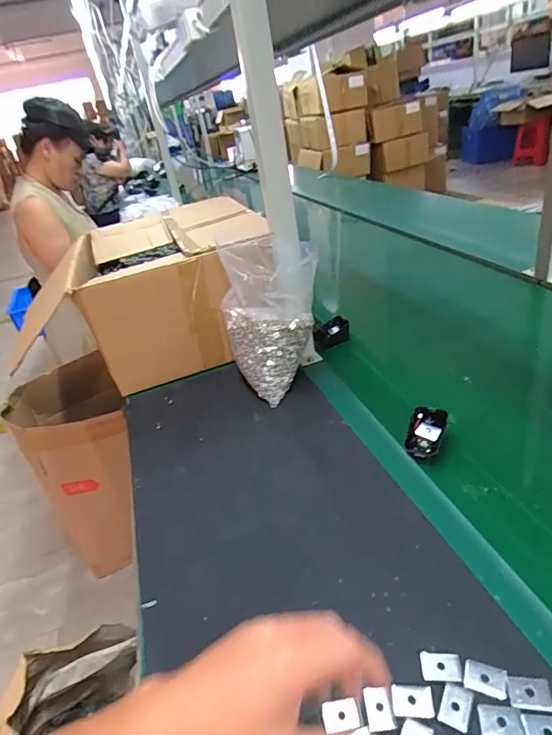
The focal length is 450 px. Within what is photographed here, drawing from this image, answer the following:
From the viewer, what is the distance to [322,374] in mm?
781

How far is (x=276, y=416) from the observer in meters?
0.69

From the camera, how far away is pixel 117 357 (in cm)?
81.8

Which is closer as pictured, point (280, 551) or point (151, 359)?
point (280, 551)

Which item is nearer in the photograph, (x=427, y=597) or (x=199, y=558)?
(x=427, y=597)

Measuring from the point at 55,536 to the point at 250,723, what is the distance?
151.7 cm

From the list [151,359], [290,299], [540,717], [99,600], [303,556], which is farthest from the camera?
[99,600]

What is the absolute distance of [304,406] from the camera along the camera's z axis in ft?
2.27

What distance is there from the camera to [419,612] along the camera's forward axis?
0.40m

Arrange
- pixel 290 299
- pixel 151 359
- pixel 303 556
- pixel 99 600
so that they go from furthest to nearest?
pixel 99 600 → pixel 151 359 → pixel 290 299 → pixel 303 556

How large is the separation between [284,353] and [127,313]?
0.925 ft

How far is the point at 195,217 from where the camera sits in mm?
1207

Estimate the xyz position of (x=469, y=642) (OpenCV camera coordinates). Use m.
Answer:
(0.156, 0.222, 0.366)

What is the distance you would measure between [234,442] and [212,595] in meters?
0.23

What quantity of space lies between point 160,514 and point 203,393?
0.27 metres

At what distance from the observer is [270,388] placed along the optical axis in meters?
0.71

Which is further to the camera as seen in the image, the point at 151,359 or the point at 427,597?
the point at 151,359

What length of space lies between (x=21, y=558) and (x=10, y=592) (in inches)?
4.94

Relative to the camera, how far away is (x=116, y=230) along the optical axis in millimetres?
1080

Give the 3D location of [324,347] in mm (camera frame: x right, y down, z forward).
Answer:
(92, -38, 872)

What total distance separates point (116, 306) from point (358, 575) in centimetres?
55.7

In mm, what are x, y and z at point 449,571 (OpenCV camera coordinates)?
(162, 190, 423)

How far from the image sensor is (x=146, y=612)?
1.476ft
